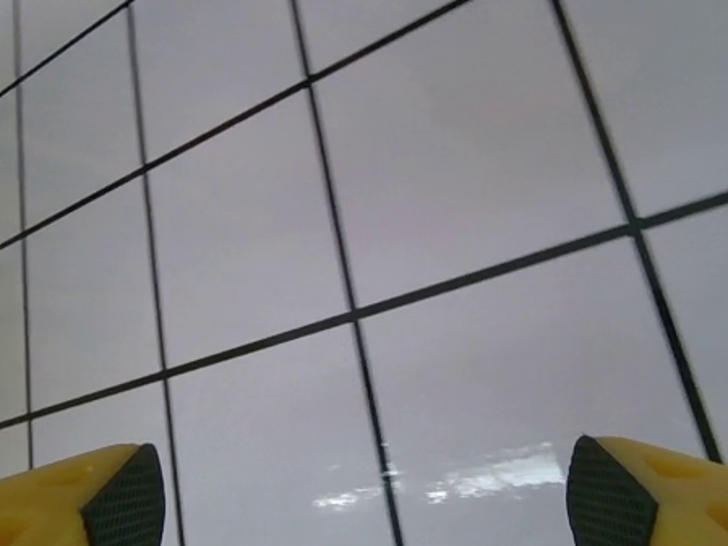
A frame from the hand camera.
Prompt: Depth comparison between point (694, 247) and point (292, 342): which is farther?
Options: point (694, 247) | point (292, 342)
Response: point (292, 342)

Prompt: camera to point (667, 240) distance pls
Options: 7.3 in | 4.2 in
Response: 7.3 in

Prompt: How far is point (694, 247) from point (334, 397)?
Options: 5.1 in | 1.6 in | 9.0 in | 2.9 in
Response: 5.1 in

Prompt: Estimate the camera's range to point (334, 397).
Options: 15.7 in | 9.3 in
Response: 9.3 in

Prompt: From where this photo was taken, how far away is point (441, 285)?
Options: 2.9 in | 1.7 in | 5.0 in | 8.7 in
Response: 8.7 in

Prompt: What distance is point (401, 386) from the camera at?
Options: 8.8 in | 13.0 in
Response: 8.8 in

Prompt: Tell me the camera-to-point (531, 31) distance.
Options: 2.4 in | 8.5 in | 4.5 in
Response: 8.5 in

